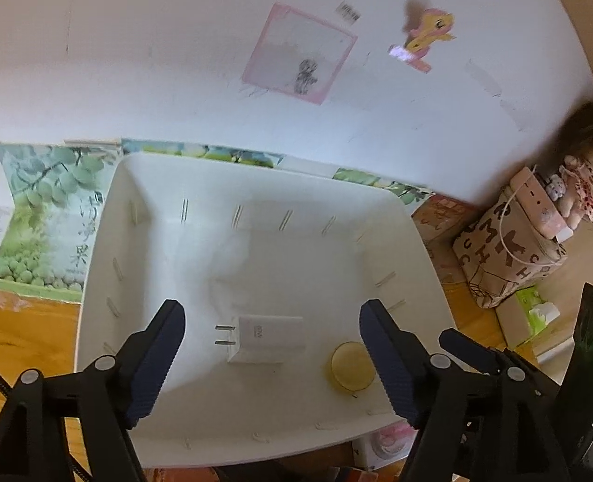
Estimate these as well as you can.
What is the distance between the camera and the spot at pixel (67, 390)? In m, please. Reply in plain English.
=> Approximately 0.056 meters.
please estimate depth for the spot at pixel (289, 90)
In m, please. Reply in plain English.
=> I'd estimate 0.214 meters.
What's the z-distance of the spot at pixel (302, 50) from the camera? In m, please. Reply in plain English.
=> I'd say 0.186 meters.
